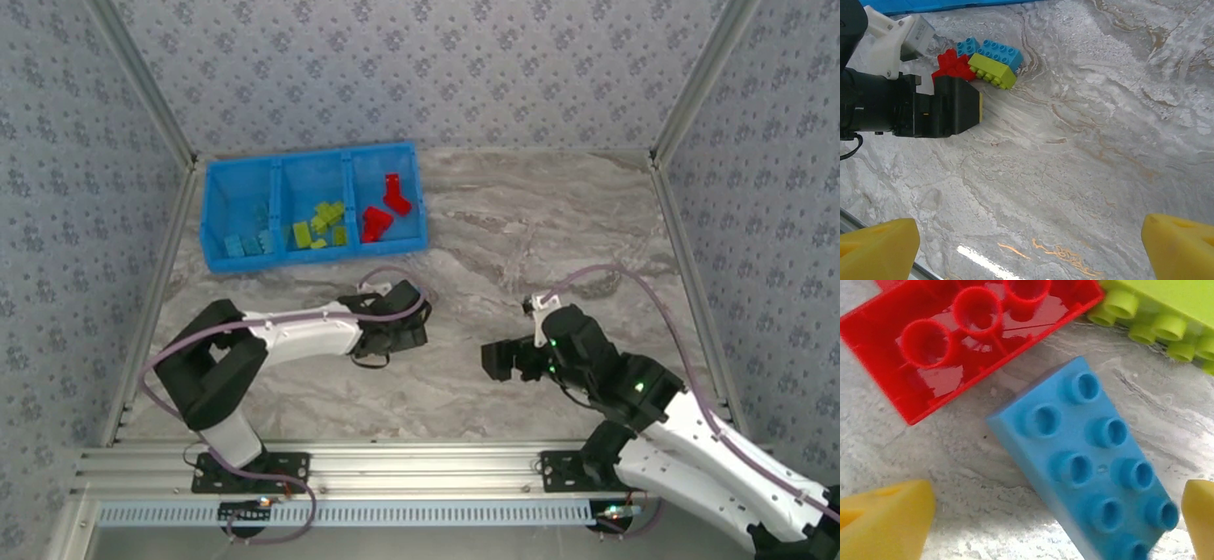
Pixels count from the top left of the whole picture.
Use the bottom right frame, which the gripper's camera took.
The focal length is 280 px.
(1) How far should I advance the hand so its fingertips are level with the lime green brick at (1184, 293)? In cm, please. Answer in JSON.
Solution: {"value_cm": 0.8}
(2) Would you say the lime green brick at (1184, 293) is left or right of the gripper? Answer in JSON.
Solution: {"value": "right"}
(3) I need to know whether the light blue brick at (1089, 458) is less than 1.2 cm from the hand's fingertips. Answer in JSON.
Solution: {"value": false}
